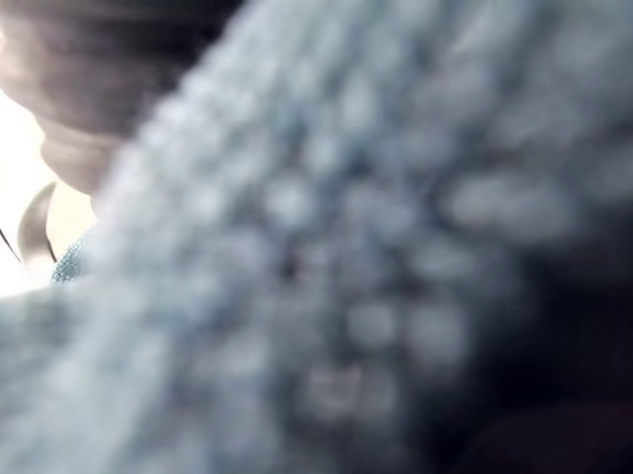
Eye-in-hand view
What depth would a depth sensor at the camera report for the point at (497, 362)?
6.8 cm
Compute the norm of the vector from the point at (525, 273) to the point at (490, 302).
1.0 cm
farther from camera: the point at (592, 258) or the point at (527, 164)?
the point at (592, 258)
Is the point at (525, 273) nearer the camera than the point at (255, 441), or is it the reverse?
the point at (255, 441)
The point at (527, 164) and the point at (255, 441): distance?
4.5 cm
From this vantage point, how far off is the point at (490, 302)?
6.9 cm
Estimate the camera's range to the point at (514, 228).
6.8 cm
